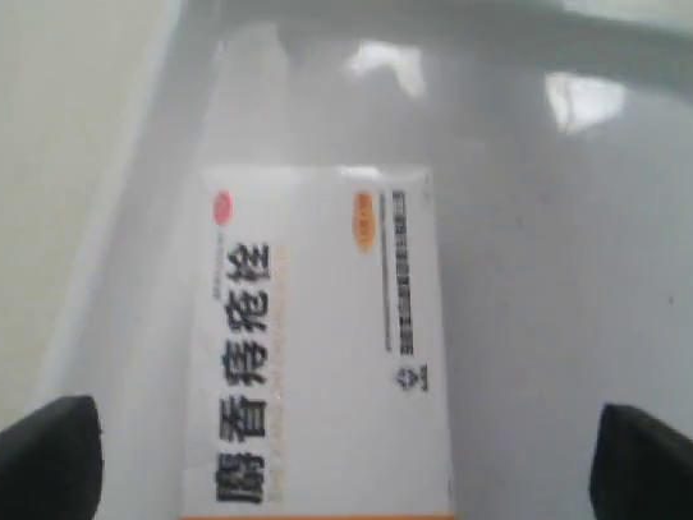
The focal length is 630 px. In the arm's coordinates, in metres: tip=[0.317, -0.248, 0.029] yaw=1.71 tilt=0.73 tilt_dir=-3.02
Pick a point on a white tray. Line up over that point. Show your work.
White tray: at (582, 256)
Going straight down, the gripper lands at: (353, 467)
Error right in the image ≈ 0.068 m
Error up in the image ≈ 0.059 m
Image right, in the arm's axes = (cos(yaw), sin(yaw)) = (cos(1.71), sin(1.71)) = (-0.139, 0.990)
Image up, in the arm's axes = (-sin(yaw), cos(yaw)) = (-0.990, -0.139)
Move = error right × image right + error up × image up = 0.068 × (-0.139, 0.990) + 0.059 × (-0.990, -0.139) = (-0.068, 0.059) m
New position = tip + move = (0.317, -0.248) + (-0.068, 0.059) = (0.249, -0.189) m
Length of the move = √((-0.068)² + 0.059²) = 0.090 m
Already lined up (within 0.02 m)? 0.090 ≥ 0.02, so no
